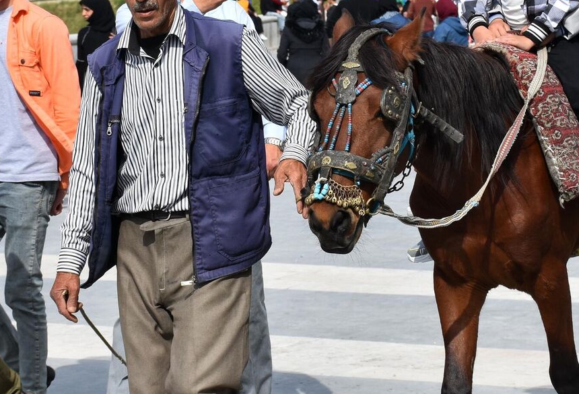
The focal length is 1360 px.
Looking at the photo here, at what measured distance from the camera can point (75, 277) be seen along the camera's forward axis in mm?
4647

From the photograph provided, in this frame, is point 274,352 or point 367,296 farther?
point 367,296

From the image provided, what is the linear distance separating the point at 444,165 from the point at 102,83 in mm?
1205

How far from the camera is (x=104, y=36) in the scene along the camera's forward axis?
33.5 ft

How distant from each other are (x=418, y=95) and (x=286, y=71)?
1.50ft

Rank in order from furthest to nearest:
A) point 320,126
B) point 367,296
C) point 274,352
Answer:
1. point 367,296
2. point 274,352
3. point 320,126

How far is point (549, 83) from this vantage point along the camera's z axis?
16.3 feet

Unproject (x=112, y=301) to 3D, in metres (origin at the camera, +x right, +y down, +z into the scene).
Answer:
(-1.16, 0.68, 8.95)

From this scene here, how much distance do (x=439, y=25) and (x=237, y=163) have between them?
14.7 meters

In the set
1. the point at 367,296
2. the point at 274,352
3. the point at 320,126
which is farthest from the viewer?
the point at 367,296

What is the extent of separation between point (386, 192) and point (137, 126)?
2.98 feet

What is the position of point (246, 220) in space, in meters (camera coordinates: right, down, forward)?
(-0.14, 0.08, 4.57)

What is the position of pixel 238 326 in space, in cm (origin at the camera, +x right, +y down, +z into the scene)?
(-17, 43, 453)

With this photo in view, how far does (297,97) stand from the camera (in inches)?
178

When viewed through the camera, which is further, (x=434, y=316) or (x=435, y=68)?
(x=434, y=316)

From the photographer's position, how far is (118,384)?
5565 mm

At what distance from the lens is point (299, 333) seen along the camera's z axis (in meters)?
7.91

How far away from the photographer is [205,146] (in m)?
4.56

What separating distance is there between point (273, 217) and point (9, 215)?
6.62 metres

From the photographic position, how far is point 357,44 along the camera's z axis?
14.3 ft

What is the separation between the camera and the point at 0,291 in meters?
9.19

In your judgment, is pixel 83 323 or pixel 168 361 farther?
pixel 83 323

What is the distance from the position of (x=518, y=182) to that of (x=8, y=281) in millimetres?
2449
